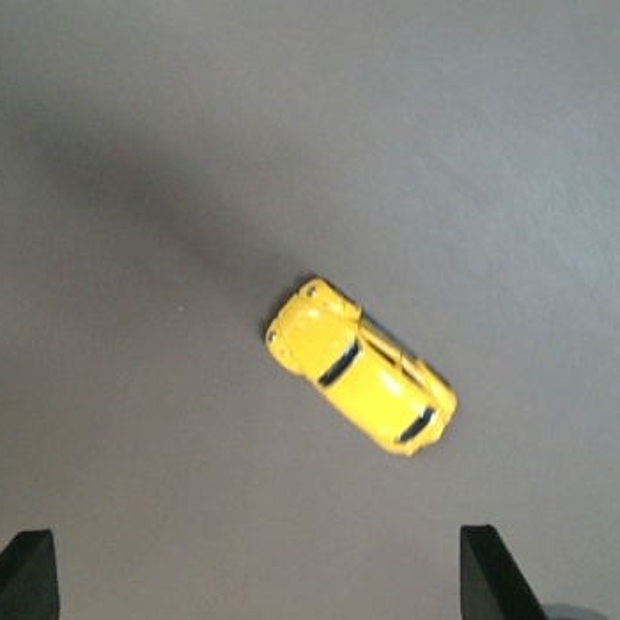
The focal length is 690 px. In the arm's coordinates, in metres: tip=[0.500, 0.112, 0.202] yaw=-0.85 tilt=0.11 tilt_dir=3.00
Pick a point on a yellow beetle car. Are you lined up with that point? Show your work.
Yellow beetle car: pixel (323, 337)
Spot straight below the gripper: (307, 350)
Gap right in the picture ≈ 0.007 m
Gap up in the picture ≈ 0.005 m
Picture right, in the arm's axes = (cos(yaw), sin(yaw)) = (cos(-0.85), sin(-0.85)) = (0.660, -0.751)
Picture up, in the arm's axes = (-sin(yaw), cos(yaw)) = (0.751, 0.660)
Move = gap right * picture right + gap up * picture up = 0.007 * (0.660, -0.751) + 0.005 * (0.751, 0.660) = (0.008, -0.002) m
Target = tip + move = (0.500, 0.112) + (0.008, -0.002) = (0.508, 0.110) m
Length of the move = sqrt(0.008^2 + (-0.002)^2) = 0.008 m
Lined up (within 0.02 m)? 0.008 < 0.02, so yes
